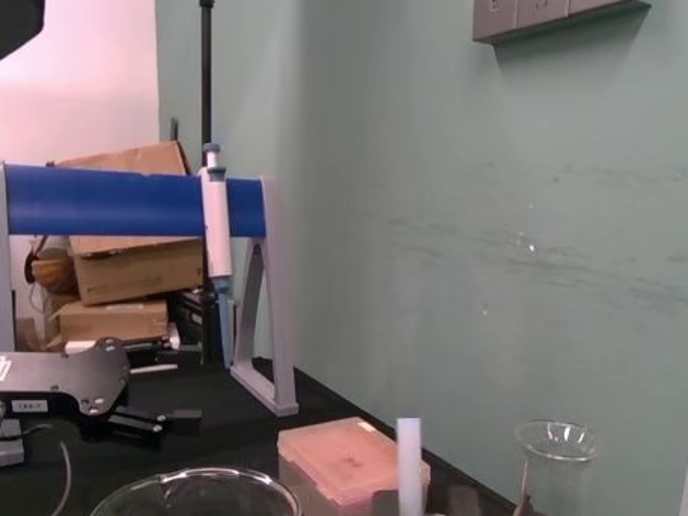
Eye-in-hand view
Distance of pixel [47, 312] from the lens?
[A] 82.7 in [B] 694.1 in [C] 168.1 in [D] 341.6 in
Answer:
A
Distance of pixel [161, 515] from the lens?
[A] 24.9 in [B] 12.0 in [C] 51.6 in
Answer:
B
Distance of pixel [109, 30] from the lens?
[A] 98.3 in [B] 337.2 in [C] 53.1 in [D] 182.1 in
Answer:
A
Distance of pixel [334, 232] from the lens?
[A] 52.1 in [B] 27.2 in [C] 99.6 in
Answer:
A
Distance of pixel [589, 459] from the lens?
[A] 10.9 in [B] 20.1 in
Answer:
A
